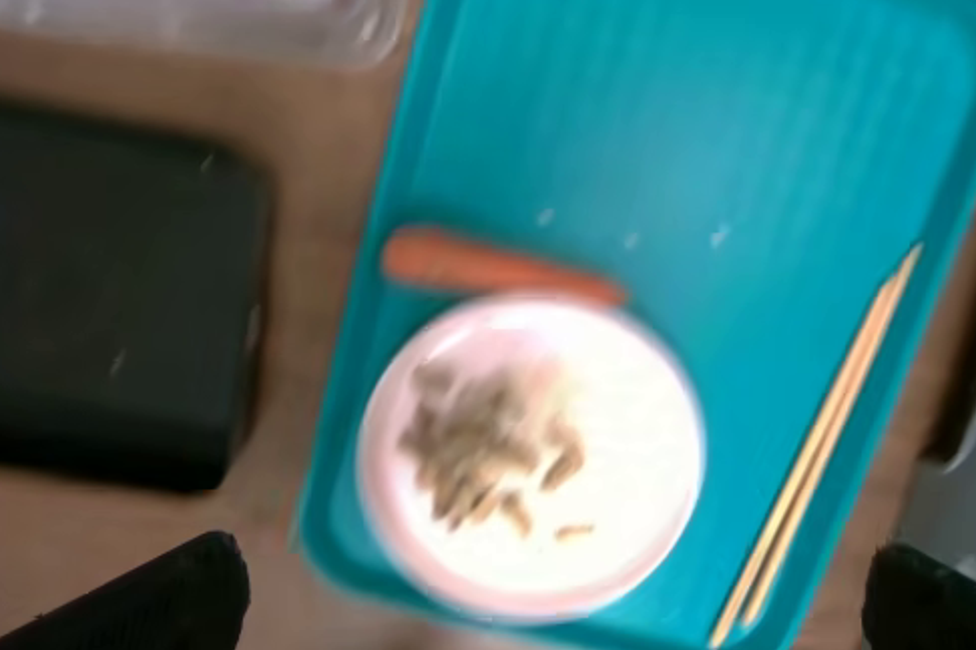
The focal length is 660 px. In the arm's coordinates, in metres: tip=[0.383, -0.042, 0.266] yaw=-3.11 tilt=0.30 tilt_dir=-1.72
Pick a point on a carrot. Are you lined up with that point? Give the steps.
Carrot: pixel (432, 259)
Going straight down, the gripper lands at: (529, 323)
Gap right in the picture ≈ -0.049 m
Gap up in the picture ≈ 0.034 m
Picture right, in the arm's axes = (cos(yaw), sin(yaw)) = (cos(-3.11), sin(-3.11)) = (-1.000, -0.032)
Picture up, in the arm's axes = (-sin(yaw), cos(yaw)) = (0.032, -1.000)
Move = gap right × picture right + gap up × picture up = -0.049 × (-1.000, -0.032) + 0.034 × (0.032, -1.000) = (0.050, -0.032) m
Goal = tip + move = (0.383, -0.042) + (0.050, -0.032) = (0.433, -0.074) m
Length of the move = √(0.050² + (-0.032)²) = 0.059 m
Lined up (within 0.02 m)? 0.059 ≥ 0.02, so no
